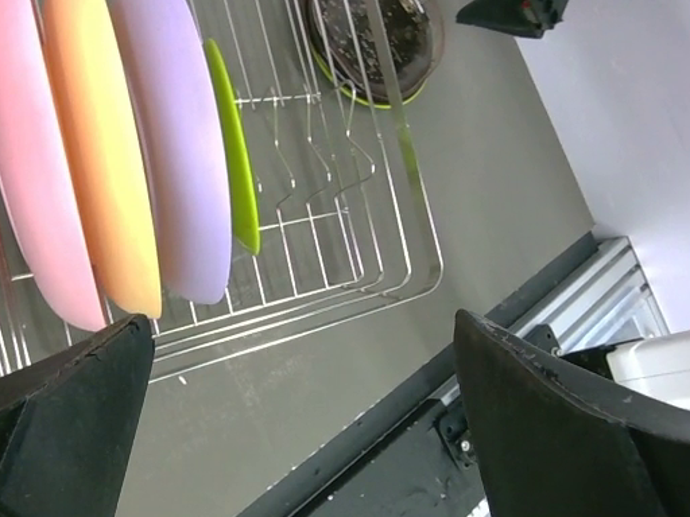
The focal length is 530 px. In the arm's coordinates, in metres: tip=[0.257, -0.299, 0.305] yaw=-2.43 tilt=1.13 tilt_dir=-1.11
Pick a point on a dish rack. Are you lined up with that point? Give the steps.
Dish rack: at (351, 243)
Going straight down, the gripper lands at: (126, 347)
Error right in the picture ≈ 0.201 m
Error up in the picture ≈ 0.101 m
Picture right, in the arm's axes = (cos(yaw), sin(yaw)) = (cos(-2.43), sin(-2.43)) = (-0.757, -0.653)
Picture up, in the arm's axes = (-sin(yaw), cos(yaw)) = (0.653, -0.757)
Move = error right * picture right + error up * picture up = 0.201 * (-0.757, -0.653) + 0.101 * (0.653, -0.757) = (-0.086, -0.208) m
Goal = tip + move = (0.257, -0.299) + (-0.086, -0.208) = (0.171, -0.507) m
Distance to move = sqrt((-0.086)^2 + (-0.208)^2) = 0.225 m
Lined up (within 0.02 m)? 0.225 >= 0.02, so no
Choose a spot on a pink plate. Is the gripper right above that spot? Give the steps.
Pink plate: at (22, 124)
Going straight down, the gripper lands at: (126, 347)
Error right in the picture ≈ -0.079 m
Error up in the picture ≈ 0.079 m
Picture right, in the arm's axes = (cos(yaw), sin(yaw)) = (cos(-2.43), sin(-2.43)) = (-0.757, -0.653)
Picture up, in the arm's axes = (-sin(yaw), cos(yaw)) = (0.653, -0.757)
Move = error right * picture right + error up * picture up = -0.079 * (-0.757, -0.653) + 0.079 * (0.653, -0.757) = (0.111, -0.008) m
Goal = tip + move = (0.257, -0.299) + (0.111, -0.008) = (0.368, -0.307) m
Distance to move = sqrt(0.111^2 + (-0.008)^2) = 0.111 m
Lined up (within 0.02 m)? 0.111 >= 0.02, so no
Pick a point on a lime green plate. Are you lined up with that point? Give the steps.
Lime green plate: at (243, 198)
Going straight down, the gripper lands at: (126, 347)
Error right in the picture ≈ 0.040 m
Error up in the picture ≈ 0.087 m
Picture right, in the arm's axes = (cos(yaw), sin(yaw)) = (cos(-2.43), sin(-2.43)) = (-0.757, -0.653)
Picture up, in the arm's axes = (-sin(yaw), cos(yaw)) = (0.653, -0.757)
Move = error right * picture right + error up * picture up = 0.040 * (-0.757, -0.653) + 0.087 * (0.653, -0.757) = (0.027, -0.092) m
Goal = tip + move = (0.257, -0.299) + (0.027, -0.092) = (0.284, -0.391) m
Distance to move = sqrt(0.027^2 + (-0.092)^2) = 0.096 m
Lined up (within 0.02 m)? 0.096 >= 0.02, so no
